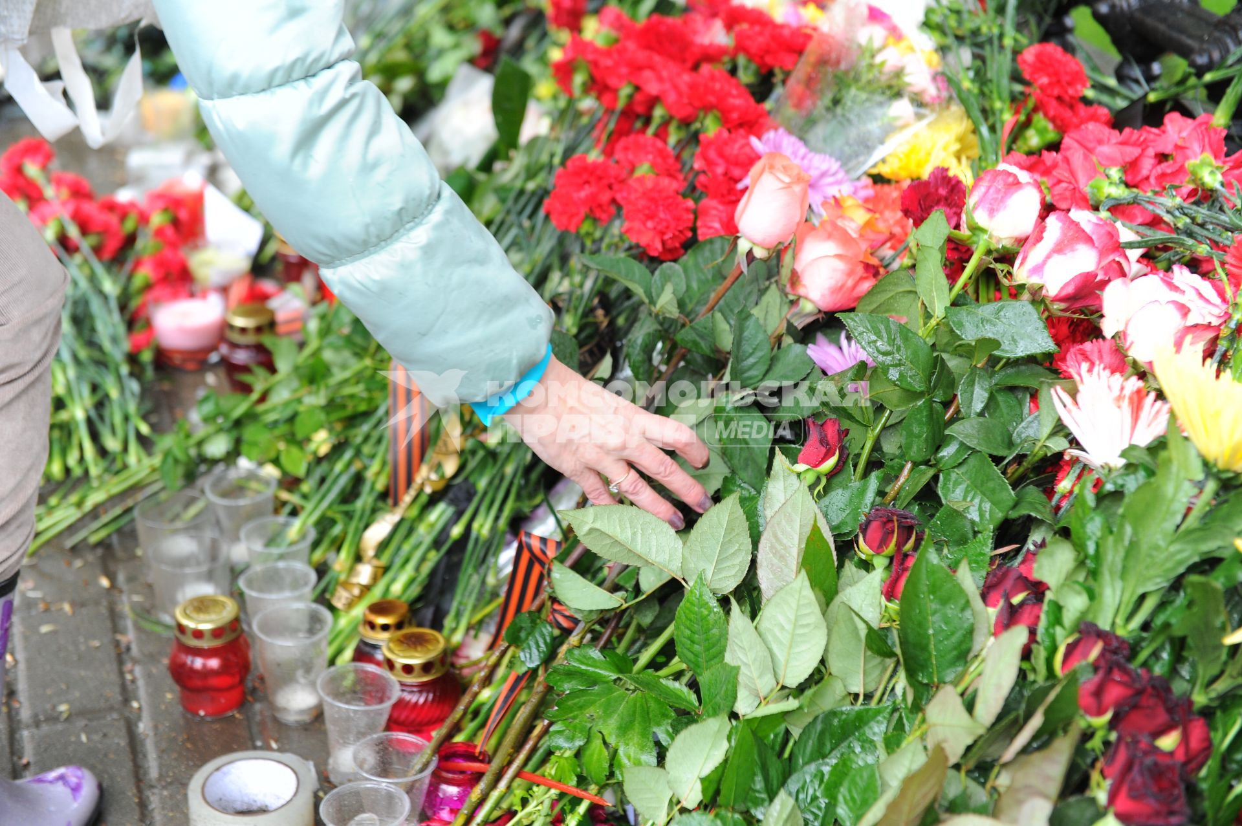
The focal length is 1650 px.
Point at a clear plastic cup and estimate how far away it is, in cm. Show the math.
Pixel: (354, 712)
Edges: (334, 782), (367, 663)
Apparent size = √((367 − 334)² + (782 − 663)²) = 123 px
Actual size ≈ 9.3 cm
Distance from the camera = focal length × actual size / apparent size = 1650 × 9.3 / 123 = 124.8 cm
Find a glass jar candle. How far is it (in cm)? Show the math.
Pixel: (209, 656)
Edges: (205, 596), (214, 718)
Apparent size = √((214 − 205)² + (718 − 596)²) = 122 px
Actual size ≈ 9.7 cm
Distance from the camera = focal length × actual size / apparent size = 1650 × 9.7 / 122 = 131.2 cm
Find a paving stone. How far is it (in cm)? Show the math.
Pixel: (67, 663)
Edges: (59, 718), (76, 607)
Apparent size = √((76 − 59)² + (718 − 607)²) = 112 px
Actual size ≈ 9.5 cm
Distance from the camera = focal length × actual size / apparent size = 1650 × 9.5 / 112 = 140.0 cm
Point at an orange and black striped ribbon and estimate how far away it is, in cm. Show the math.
Pixel: (519, 603)
Edges: (482, 747), (542, 538)
Apparent size = √((542 − 482)² + (747 − 538)²) = 217 px
Actual size ≈ 16.0 cm
Distance from the camera = focal length × actual size / apparent size = 1650 × 16.0 / 217 = 121.7 cm
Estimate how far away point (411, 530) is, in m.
1.45
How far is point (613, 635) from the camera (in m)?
1.13
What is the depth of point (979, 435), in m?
1.01
